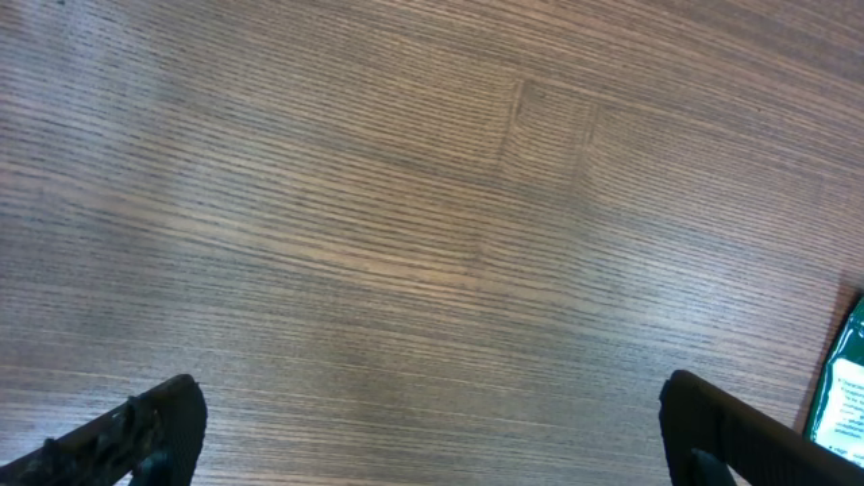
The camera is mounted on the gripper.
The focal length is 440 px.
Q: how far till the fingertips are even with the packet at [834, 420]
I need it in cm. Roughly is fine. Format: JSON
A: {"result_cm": 10}
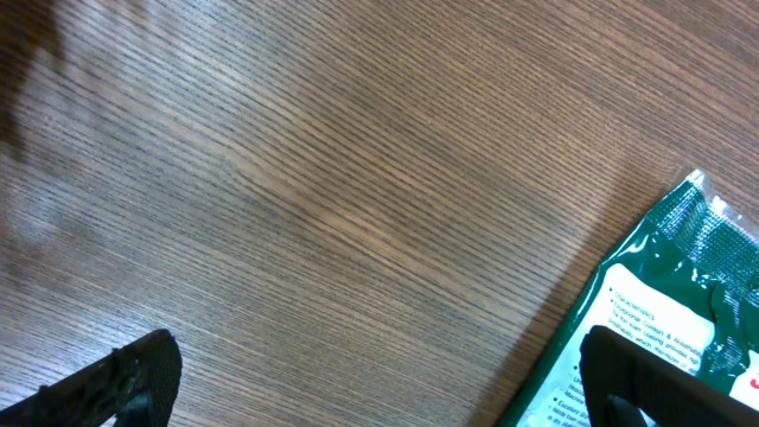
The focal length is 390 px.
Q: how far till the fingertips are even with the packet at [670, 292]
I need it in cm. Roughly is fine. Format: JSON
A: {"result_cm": 7}
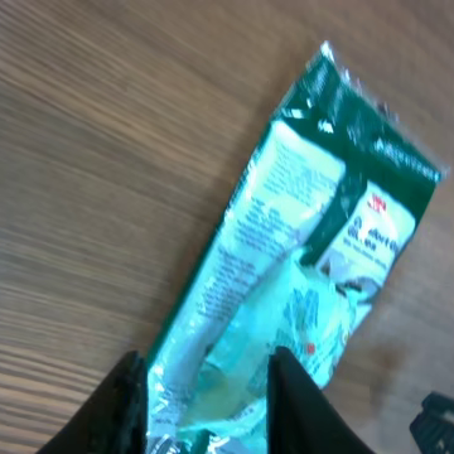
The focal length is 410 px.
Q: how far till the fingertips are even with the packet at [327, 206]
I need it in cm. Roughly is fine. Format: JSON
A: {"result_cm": 15}
